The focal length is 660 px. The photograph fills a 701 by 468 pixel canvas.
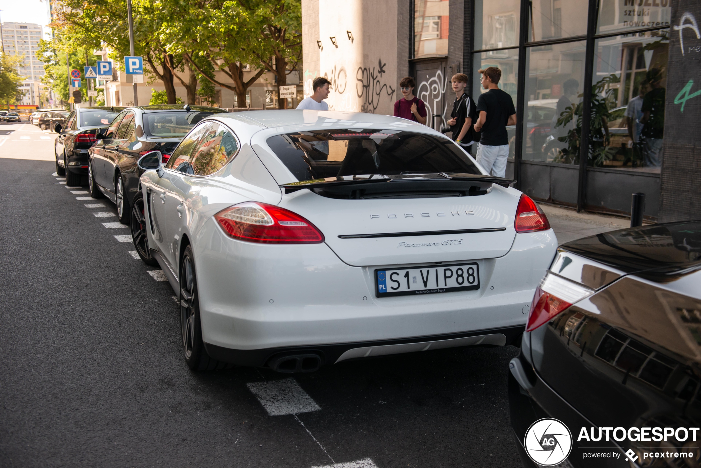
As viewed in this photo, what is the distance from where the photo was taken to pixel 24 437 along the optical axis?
10.1 feet

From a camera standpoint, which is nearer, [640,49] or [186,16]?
[640,49]

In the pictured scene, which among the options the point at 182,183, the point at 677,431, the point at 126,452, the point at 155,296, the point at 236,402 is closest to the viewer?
the point at 677,431

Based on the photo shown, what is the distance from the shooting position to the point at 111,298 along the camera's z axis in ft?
18.0

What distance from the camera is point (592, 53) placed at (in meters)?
9.22

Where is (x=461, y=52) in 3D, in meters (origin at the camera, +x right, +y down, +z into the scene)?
(1.99, -3.27, 11.88)

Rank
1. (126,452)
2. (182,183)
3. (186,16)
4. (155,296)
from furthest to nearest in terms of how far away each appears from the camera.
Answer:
(186,16), (155,296), (182,183), (126,452)

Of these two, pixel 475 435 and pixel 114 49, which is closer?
pixel 475 435

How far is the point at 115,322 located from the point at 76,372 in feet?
3.25

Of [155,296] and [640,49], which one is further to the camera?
[640,49]

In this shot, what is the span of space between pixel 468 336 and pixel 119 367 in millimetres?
2128

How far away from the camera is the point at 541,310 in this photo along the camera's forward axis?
7.11 ft

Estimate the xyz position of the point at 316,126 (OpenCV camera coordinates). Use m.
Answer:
(-0.21, -0.65, 3.98)

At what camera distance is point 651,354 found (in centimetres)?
163

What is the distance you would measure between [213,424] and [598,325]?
206 cm

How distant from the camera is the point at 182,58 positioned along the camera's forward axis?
37656 millimetres

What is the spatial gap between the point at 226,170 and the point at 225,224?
25.0 inches

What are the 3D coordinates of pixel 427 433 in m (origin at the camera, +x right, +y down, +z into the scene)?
(0.37, 0.95, 3.13)

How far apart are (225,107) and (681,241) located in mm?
56309

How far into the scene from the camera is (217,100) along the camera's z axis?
5503cm

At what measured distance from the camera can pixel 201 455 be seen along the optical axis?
2.93 meters

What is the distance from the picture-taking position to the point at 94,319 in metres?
4.90

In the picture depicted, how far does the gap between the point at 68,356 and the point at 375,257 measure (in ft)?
7.43
